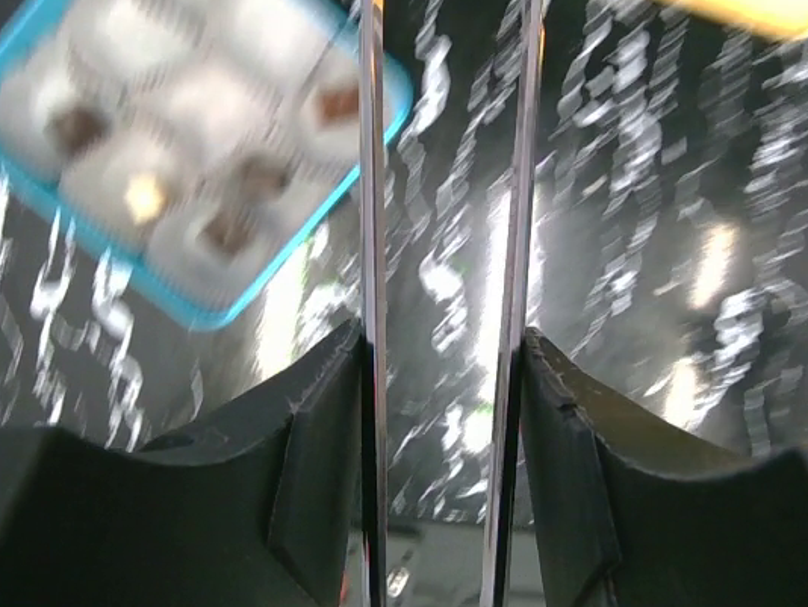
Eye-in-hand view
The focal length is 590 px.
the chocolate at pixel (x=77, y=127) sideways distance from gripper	22.1 centimeters to the left.
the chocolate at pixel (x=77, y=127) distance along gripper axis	20.0 centimeters.
